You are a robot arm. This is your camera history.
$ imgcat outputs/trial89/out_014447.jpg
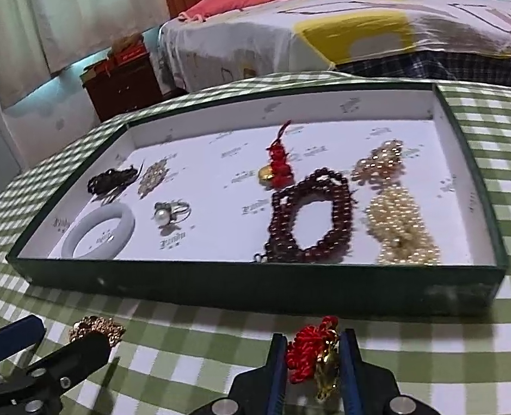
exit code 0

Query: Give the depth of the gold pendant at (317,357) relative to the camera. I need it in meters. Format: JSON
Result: {"answer_m": 0.101}
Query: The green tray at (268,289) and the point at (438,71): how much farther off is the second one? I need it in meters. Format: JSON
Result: {"answer_m": 0.388}
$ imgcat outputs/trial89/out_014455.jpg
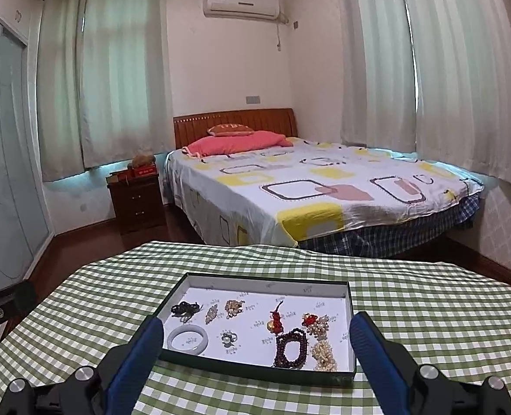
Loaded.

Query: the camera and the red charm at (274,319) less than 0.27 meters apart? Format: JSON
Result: {"answer": false}
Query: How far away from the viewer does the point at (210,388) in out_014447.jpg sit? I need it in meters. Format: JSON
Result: {"answer_m": 0.128}
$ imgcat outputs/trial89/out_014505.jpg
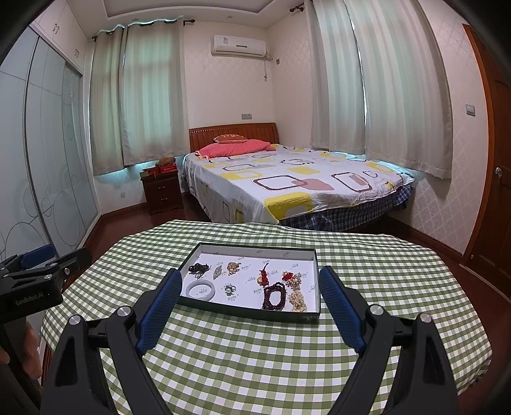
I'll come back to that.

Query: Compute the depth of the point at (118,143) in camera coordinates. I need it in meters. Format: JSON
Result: {"answer_m": 1.875}
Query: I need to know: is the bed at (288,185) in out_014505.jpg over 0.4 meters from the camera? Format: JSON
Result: {"answer": true}
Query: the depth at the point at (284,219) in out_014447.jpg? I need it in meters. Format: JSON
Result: {"answer_m": 0.187}
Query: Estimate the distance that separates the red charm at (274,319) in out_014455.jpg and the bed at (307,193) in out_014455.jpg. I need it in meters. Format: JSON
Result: {"answer_m": 0.555}
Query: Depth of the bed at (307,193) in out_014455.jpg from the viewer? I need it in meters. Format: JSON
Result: {"answer_m": 0.892}
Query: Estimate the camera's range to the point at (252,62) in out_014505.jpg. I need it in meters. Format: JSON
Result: {"answer_m": 2.287}
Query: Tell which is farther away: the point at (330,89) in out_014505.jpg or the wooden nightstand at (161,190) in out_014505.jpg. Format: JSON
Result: {"answer": "wooden nightstand at (161,190) in out_014505.jpg"}
